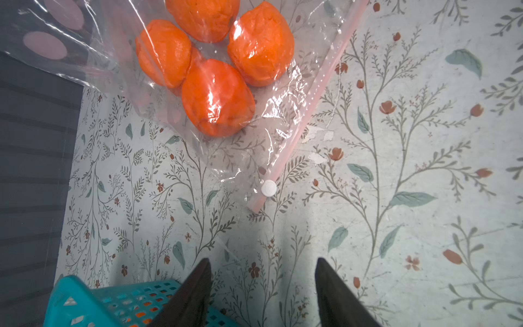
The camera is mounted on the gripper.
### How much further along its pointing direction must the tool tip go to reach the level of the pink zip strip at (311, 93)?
Around 14.1 centimetres forward.

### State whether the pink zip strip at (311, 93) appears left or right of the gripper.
It's right for the pink zip strip at (311, 93).

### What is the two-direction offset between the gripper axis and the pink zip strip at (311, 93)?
Shift 5.3 centimetres right and 6.2 centimetres up.

